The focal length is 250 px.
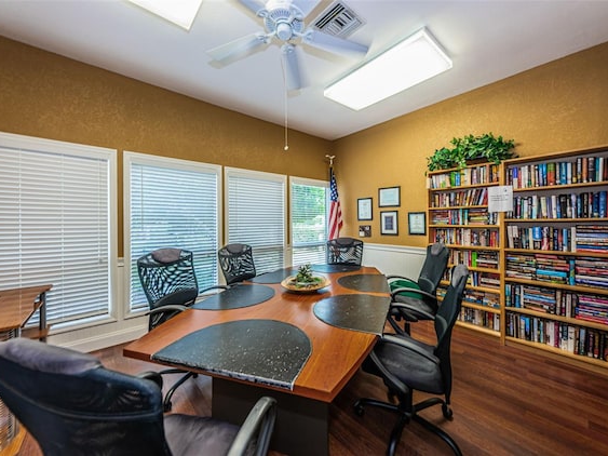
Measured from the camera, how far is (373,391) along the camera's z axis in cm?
193

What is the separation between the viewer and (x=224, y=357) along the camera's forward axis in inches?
43.5

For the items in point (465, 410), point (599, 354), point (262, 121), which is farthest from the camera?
point (262, 121)

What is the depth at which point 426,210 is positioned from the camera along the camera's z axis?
3.43m

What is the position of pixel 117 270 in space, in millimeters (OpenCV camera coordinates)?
(-2006, 458, 2803)

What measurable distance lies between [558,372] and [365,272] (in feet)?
6.04

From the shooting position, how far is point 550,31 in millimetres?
2013

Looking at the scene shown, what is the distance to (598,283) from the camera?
6.76ft

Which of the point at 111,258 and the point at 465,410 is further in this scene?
the point at 111,258

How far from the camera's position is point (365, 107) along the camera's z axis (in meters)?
3.32

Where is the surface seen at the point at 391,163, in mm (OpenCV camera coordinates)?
(1415, -1031, 3909)

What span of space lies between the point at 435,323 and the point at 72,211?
11.1 feet

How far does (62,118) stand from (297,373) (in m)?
3.22

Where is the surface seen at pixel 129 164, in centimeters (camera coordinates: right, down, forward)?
(-193, -70, 287)

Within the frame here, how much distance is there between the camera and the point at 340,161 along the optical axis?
4761 millimetres

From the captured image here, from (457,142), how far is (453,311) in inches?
98.8

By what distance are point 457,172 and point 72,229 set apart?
13.9 ft

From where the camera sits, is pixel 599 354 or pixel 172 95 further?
pixel 172 95

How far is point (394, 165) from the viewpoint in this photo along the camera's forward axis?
387cm

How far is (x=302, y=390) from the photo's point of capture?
0.89 m

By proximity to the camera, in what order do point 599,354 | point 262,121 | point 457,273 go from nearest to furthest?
point 457,273
point 599,354
point 262,121

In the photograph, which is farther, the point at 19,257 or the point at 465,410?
the point at 19,257

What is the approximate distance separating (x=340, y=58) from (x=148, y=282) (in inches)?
105
